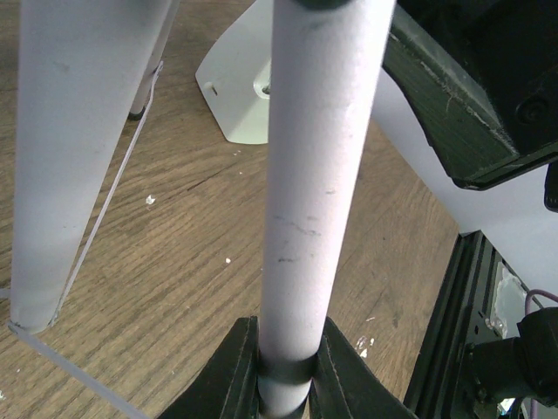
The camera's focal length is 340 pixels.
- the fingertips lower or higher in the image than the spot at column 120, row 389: higher
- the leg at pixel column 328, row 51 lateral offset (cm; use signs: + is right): +0.4
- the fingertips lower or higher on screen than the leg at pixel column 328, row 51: lower
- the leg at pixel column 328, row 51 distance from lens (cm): 3.7
